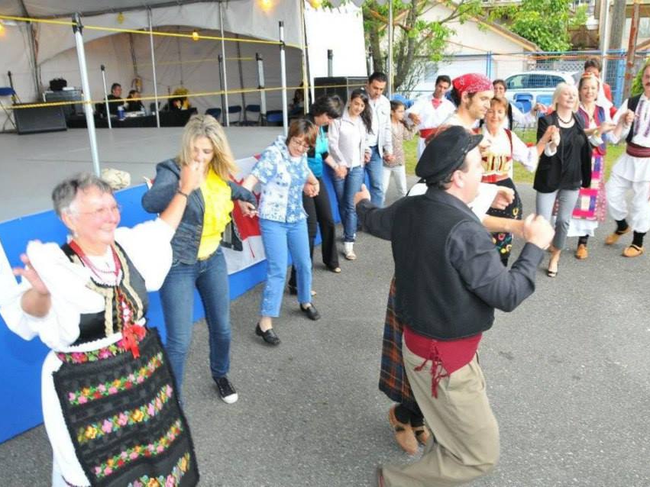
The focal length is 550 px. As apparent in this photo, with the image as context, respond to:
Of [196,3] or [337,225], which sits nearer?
[337,225]

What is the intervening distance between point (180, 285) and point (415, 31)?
10.4m

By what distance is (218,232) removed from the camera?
308cm

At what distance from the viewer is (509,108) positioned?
7.01 meters

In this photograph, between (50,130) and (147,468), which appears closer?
(147,468)

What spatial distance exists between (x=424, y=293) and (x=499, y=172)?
6.73ft

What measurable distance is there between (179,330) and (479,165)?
5.78ft

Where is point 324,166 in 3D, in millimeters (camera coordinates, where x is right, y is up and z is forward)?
(-7, 830, 5991)

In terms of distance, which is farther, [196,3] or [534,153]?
[196,3]

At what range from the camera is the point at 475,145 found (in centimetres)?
203

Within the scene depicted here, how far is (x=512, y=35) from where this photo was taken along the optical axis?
84.9 ft

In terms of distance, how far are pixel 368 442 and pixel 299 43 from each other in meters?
7.19

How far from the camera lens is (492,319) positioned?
2144mm

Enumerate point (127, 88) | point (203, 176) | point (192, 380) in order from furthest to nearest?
point (127, 88)
point (192, 380)
point (203, 176)

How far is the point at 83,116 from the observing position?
1268 centimetres

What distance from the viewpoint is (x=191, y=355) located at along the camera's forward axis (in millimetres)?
3958

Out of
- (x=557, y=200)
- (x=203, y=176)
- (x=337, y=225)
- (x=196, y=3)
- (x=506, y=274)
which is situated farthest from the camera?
(x=196, y=3)

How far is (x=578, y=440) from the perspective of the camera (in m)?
2.91

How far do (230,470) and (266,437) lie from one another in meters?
0.31

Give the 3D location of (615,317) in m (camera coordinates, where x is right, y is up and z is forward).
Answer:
(2.33, -0.60, 4.38)

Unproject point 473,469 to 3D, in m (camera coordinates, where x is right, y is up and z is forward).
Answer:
(0.58, -0.88, 2.13)

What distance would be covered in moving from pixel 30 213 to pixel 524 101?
13.8m

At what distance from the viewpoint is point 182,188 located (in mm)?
2378
